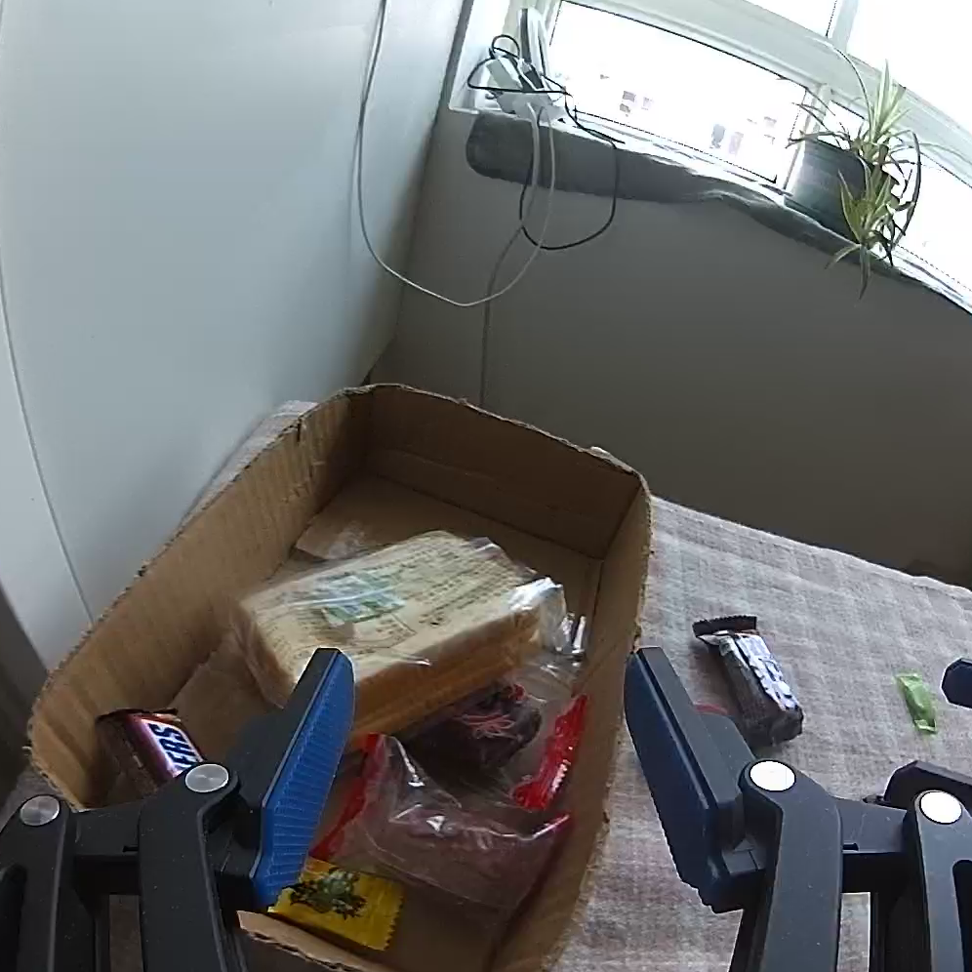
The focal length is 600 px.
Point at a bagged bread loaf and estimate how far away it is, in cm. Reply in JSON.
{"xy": [432, 616], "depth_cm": 20.9}
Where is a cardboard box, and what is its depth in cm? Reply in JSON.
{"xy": [384, 462], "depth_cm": 34.7}
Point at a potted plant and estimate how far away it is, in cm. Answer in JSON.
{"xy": [861, 171], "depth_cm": 50.7}
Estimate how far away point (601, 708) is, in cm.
21.2
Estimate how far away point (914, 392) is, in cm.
70.3
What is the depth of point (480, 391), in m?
0.804
